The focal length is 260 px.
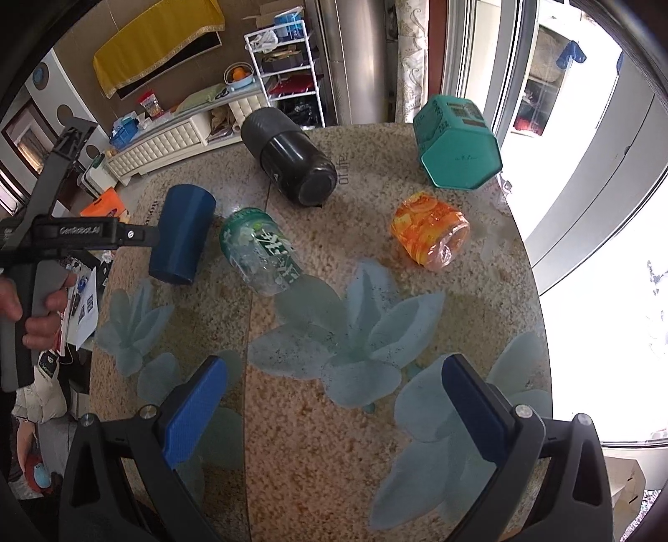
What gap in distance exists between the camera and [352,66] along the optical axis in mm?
1037

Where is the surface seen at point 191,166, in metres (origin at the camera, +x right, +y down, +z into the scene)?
(-0.284, -0.228, 0.407)

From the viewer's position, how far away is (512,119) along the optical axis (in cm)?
64.9

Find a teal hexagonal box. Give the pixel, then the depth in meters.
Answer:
[457, 144], 0.232 meters

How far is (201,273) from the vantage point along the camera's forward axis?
29.9cm

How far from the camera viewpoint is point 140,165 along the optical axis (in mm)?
1659

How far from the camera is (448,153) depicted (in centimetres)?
24.7

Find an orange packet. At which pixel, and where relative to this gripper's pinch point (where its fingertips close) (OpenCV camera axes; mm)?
(430,232), offset (81, -81, 81)

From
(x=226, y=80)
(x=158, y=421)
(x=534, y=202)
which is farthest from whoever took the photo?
(x=226, y=80)

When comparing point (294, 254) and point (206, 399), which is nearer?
point (206, 399)

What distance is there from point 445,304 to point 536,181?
5.085 feet

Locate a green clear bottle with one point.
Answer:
(261, 250)

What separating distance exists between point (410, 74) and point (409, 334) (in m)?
1.388

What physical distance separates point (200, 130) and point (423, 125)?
6.370ft

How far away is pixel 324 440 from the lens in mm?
207

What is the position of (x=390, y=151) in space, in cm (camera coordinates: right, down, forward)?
(8.1, -19.6, 34.1)

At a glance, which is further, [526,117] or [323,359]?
[526,117]

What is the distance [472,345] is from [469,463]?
12.2cm

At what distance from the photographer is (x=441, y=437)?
0.194 metres

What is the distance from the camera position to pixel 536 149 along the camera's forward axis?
1182 mm

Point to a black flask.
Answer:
[290, 163]
